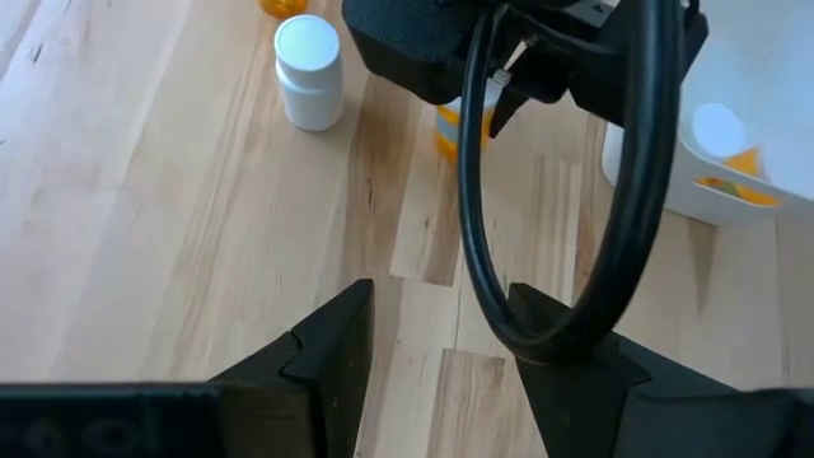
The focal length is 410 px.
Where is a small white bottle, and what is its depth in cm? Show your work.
Location: (307, 37)
Edge pixels: (278, 75), (341, 71)
Span in the image = sqrt((341 - 278)**2 + (75 - 71)**2) = 63 px
Real span ~ 3.7 cm
Distance from the camera = focal length * real span / span in the image = 410 * 3.7 / 63 = 24.1 cm
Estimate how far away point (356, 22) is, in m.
0.139
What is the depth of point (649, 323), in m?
0.301
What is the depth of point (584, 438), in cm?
6.8
